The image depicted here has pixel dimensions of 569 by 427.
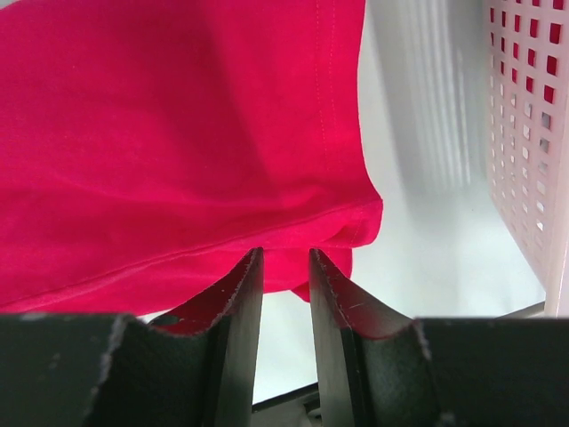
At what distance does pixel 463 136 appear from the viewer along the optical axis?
217 mm

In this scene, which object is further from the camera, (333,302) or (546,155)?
(546,155)

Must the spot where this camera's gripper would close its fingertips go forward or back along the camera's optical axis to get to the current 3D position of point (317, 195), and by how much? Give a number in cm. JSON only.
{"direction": "forward", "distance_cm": 4.4}

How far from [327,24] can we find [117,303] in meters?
0.210

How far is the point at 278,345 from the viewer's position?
11.44 inches

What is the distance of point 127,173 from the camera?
0.574 feet

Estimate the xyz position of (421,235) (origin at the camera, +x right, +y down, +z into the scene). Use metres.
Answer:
(0.097, 0.014, 0.253)

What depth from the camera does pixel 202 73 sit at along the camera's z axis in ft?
0.528

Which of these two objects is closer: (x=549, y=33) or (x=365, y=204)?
(x=549, y=33)

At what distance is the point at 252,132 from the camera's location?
17.9cm

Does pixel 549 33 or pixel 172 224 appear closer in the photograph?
pixel 549 33

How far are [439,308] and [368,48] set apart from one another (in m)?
0.222

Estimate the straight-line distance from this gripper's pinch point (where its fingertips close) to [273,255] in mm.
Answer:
67

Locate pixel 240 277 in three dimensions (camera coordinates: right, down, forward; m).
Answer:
(-0.015, 0.019, 0.107)

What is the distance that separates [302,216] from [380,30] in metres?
0.105

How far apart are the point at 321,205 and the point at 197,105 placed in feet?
0.266

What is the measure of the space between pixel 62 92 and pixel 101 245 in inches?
3.24

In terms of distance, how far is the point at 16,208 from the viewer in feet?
0.582

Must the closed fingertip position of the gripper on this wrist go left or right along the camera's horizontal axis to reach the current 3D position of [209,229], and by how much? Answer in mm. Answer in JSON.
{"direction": "left", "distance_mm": 43}

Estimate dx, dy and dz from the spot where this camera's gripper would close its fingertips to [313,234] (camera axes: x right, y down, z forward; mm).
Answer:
(15, -7, 44)

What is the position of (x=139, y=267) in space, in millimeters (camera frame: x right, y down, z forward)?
(-83, 29, 192)

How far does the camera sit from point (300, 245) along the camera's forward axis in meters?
0.200

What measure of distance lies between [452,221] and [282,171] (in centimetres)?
13.8

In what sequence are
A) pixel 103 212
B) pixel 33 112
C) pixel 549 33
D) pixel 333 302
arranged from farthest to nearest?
pixel 103 212 > pixel 33 112 > pixel 549 33 > pixel 333 302

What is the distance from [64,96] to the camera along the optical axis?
155 mm

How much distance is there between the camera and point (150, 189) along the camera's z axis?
18.3 centimetres

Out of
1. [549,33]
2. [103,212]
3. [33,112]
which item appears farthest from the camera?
[103,212]
